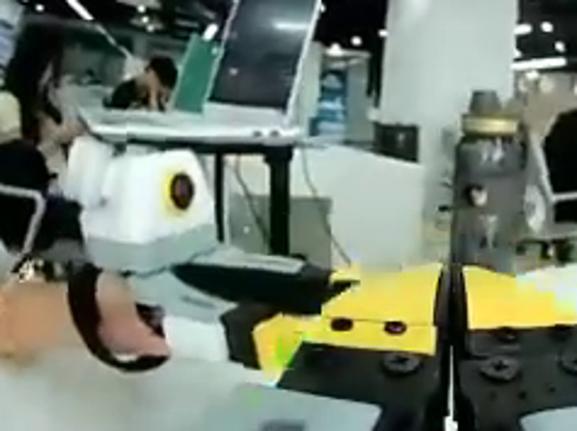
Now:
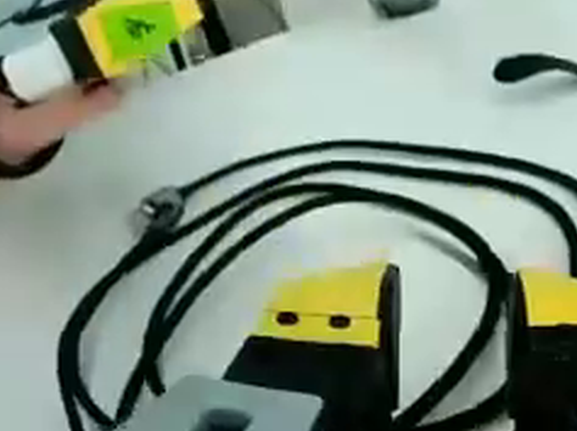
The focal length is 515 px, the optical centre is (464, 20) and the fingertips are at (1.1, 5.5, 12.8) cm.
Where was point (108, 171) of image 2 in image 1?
[196, 384]
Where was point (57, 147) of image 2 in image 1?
[161, 360]
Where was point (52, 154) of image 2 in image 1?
[155, 364]
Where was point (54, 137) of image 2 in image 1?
[160, 352]
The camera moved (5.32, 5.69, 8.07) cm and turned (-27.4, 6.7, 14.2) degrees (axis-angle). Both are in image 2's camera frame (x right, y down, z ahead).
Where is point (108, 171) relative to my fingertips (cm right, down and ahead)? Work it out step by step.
Match in image 1: (196, 384)
Lens distortion: too large to triangulate
Depth by eye ≈ 25.1 cm
Right of the camera ≈ -21.9 cm
Down from the camera ≈ 9.3 cm
From the fingertips = (right, down, depth) − fingertips = (-21.9, 9.3, 25.1) − (1.1, 5.5, 12.8) = (-23.0, 3.8, 12.3) cm
Between the fingers? no
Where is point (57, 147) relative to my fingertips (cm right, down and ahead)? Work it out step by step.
Match in image 1: (161, 360)
Lens distortion: too large to triangulate
Depth by eye ≈ 21.7 cm
Right of the camera ≈ -23.0 cm
Down from the camera ≈ 7.2 cm
From the fingertips = (right, down, depth) − fingertips = (-23.0, 7.2, 21.7) − (1.1, 5.5, 12.8) = (-24.1, 1.7, 8.9) cm
Between the fingers? no
